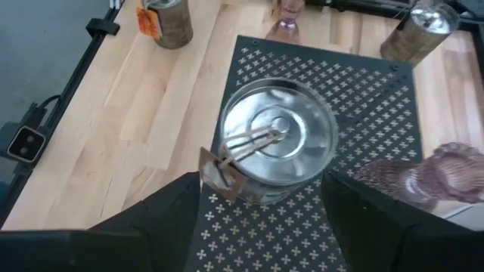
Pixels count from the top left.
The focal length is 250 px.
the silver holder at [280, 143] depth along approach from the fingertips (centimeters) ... 5
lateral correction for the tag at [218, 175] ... left
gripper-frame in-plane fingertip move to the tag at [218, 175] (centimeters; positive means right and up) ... -3, -3
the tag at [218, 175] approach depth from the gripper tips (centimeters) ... 5
